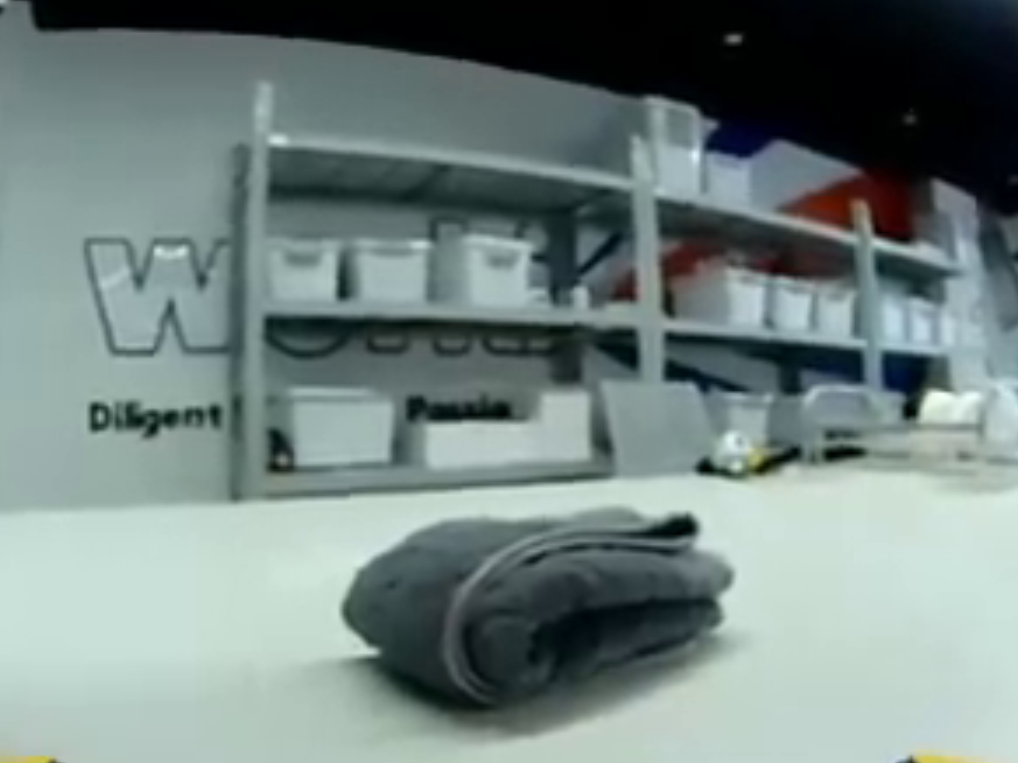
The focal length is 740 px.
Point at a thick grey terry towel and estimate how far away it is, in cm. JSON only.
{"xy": [488, 607], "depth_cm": 30.2}
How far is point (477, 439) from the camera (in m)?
2.773
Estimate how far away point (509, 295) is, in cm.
262.4
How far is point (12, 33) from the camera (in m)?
2.103
